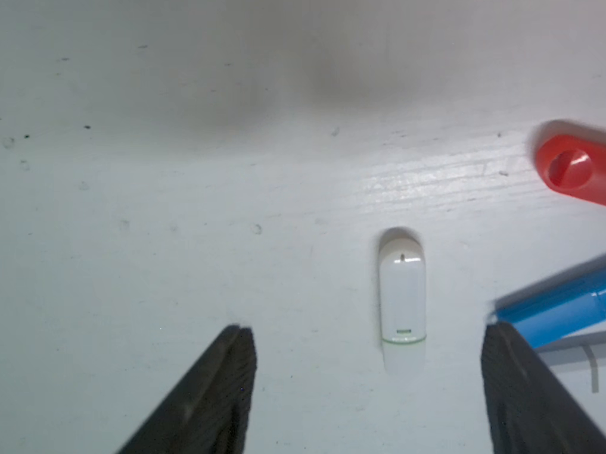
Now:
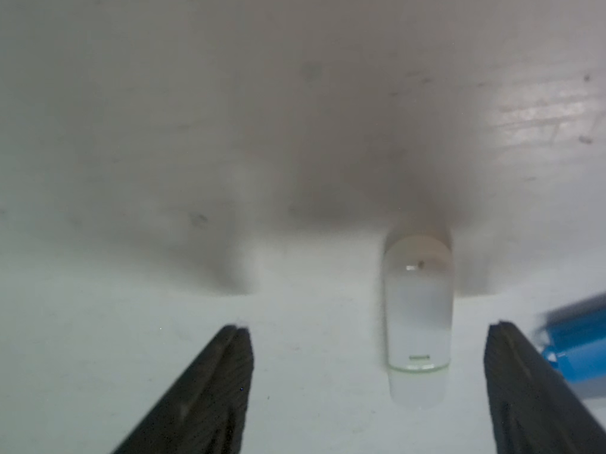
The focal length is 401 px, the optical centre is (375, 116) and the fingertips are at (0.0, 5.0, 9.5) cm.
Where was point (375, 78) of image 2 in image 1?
[371, 135]
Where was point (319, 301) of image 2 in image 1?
[332, 291]
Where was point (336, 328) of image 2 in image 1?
[344, 314]
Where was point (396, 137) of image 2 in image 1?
[384, 172]
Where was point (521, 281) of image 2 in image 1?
[474, 274]
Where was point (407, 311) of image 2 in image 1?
[395, 293]
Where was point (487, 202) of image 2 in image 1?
[446, 216]
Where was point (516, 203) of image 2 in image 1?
[465, 217]
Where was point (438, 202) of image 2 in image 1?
[414, 217]
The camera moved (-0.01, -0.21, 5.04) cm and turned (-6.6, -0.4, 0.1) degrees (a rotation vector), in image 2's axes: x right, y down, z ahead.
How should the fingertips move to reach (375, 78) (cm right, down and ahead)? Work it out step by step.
Same point in image 1: (371, 135)
Lens distortion: small, but non-square pixels can throw off triangulation
Estimated depth ≈ 7.7 cm
Right of the camera = (x − centre x) × depth / focal length = (375 − 375) × 7.7 / 401 = 0.0 cm
Down from the camera = (y − centre y) × depth / focal length = (78 − 116) × 7.7 / 401 = -0.7 cm
Offset = (right, down, depth) − fingertips = (0.0, -0.7, 7.7) − (0.0, 5.0, 9.5) = (0.0, -5.7, -1.8) cm
Between the fingers? no
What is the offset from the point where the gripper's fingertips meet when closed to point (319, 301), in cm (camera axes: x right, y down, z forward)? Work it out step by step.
Same point in image 1: (332, 291)
Lens distortion: small
Corrected for the turn = (332, 291) rotated by (6.6, 0.4, -0.1) degrees = (337, 238)
Parallax in y = 238 − 301 = -63 px
Pixels from centre = 238 − 116 = 122 px
Depth = (focal length × move down − pixels from centre × move ahead) / parallax = (401 × (-0.21) − 122 × 5.04) / (-63) = (-84.21 − 614.88) / (-63) = -699.09 / (-63) = 11.1 cm
Right of the camera ≈ -1.6 cm
Down from the camera ≈ 4.8 cm
Offset = (right, down, depth) − fingertips = (-1.6, 4.8, 11.1) − (0.0, 5.0, 9.5) = (-1.6, -0.2, 1.6) cm
Between the fingers? no
